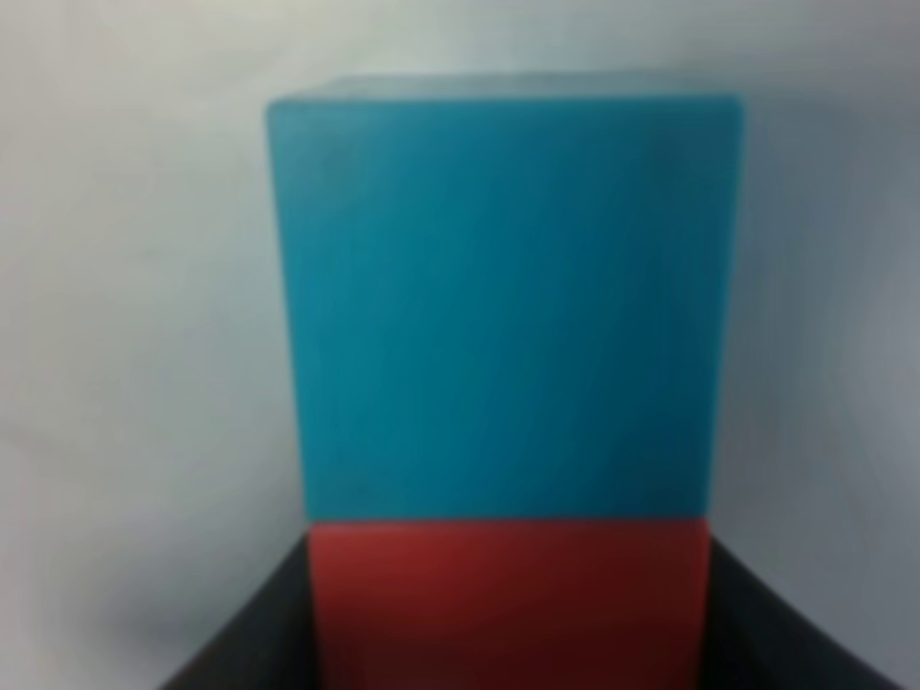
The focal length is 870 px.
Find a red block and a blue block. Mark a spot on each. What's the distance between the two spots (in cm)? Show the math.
Red block: at (511, 605), depth ≈ 10.2 cm
Blue block: at (503, 302), depth ≈ 8.8 cm
Difference in the image plane ≈ 3.5 cm
Depth difference = 10.2 - 8.8 = 1.4 cm
Distance = √(difference in the image plane² + depth difference²) = √(3.5² + 1.4²) = 3.8 cm
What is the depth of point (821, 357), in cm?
12.8
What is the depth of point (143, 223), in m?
0.119
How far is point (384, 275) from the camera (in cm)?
8.7
